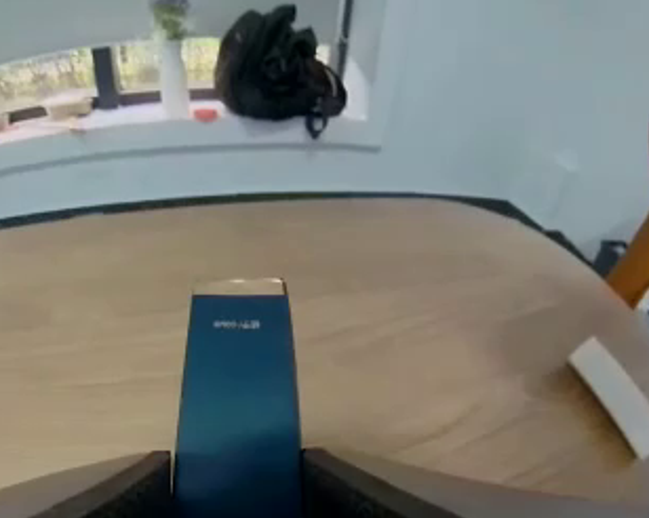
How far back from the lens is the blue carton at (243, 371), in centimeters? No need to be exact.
Roughly 11 cm.
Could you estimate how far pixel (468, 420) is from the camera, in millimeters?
Approximately 192 mm.
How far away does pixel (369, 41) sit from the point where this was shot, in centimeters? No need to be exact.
Maybe 106 cm.
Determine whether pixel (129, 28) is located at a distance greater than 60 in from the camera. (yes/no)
no
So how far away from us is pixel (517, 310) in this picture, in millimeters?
I'd say 295 mm.
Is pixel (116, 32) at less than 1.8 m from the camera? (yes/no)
yes
